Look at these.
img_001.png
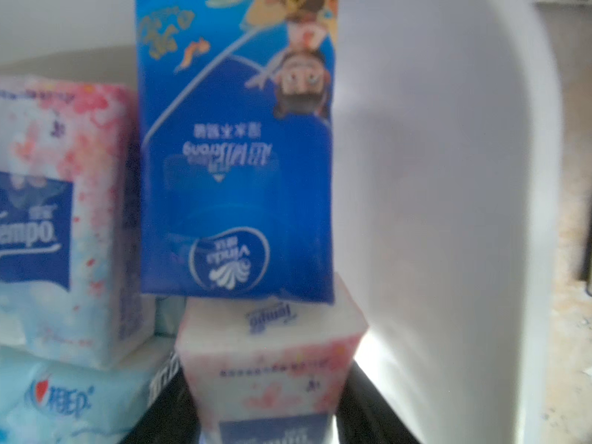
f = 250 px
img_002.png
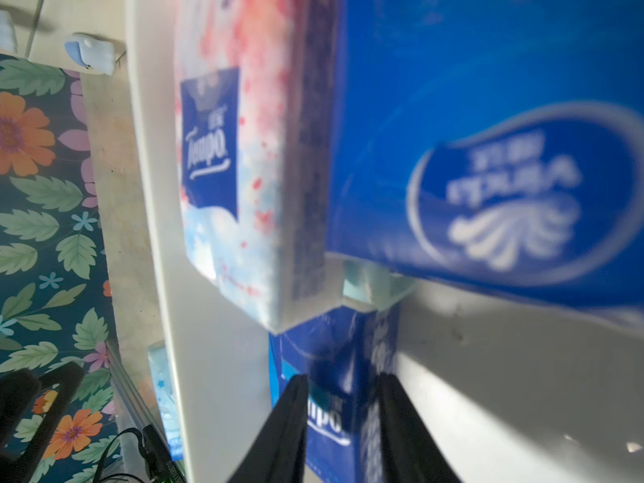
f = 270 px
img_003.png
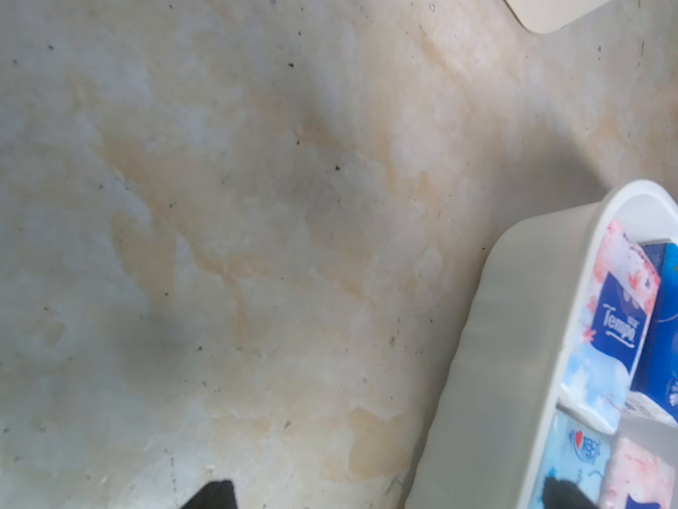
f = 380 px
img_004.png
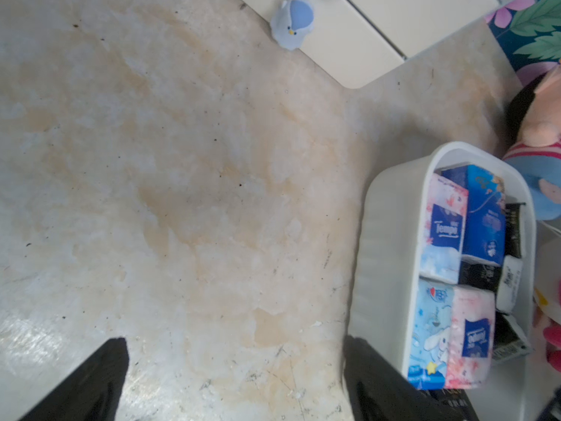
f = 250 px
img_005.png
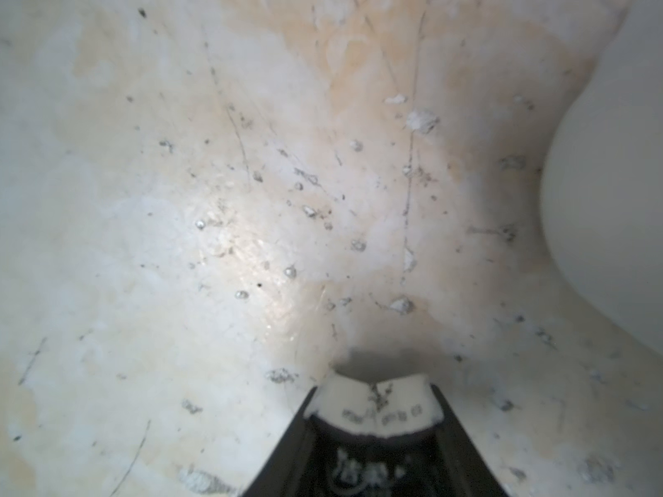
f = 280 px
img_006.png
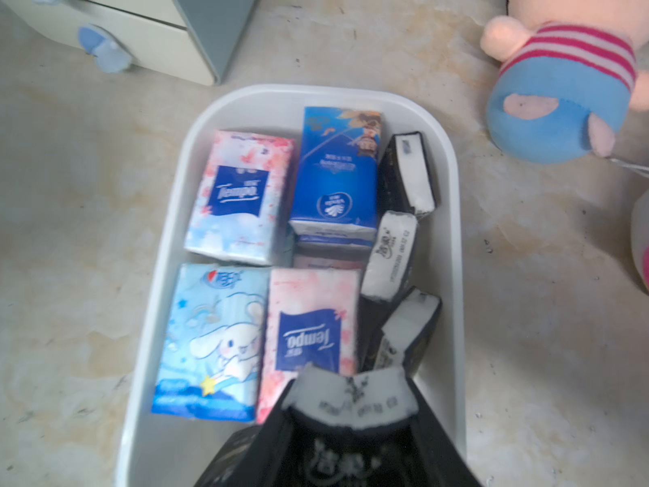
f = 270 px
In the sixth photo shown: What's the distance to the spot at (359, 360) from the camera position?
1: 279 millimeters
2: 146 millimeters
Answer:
2
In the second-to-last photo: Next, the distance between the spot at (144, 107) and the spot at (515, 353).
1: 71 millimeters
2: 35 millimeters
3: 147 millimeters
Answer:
3
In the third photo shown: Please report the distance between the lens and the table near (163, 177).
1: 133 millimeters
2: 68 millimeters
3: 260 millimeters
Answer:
1
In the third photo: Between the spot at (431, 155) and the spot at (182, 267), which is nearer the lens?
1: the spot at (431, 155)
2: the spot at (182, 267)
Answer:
2
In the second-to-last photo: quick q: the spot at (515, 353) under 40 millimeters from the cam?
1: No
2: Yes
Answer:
1
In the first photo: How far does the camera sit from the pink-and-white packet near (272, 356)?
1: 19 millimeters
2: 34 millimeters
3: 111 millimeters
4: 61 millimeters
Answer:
4
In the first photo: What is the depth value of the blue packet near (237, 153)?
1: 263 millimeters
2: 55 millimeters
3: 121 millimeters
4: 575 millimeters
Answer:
2
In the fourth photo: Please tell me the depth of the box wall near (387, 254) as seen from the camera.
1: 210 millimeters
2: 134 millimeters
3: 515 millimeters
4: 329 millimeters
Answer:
1
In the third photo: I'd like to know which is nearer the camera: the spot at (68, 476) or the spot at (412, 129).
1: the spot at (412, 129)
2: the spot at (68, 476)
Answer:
2
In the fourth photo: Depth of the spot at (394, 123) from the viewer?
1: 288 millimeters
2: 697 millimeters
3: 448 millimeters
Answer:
1
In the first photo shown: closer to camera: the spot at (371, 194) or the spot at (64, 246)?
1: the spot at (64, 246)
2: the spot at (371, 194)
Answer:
1
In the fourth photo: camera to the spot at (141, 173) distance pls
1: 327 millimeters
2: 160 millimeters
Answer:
2
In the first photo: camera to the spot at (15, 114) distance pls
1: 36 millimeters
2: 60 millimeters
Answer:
2
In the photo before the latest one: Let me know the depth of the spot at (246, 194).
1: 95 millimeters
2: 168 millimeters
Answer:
1
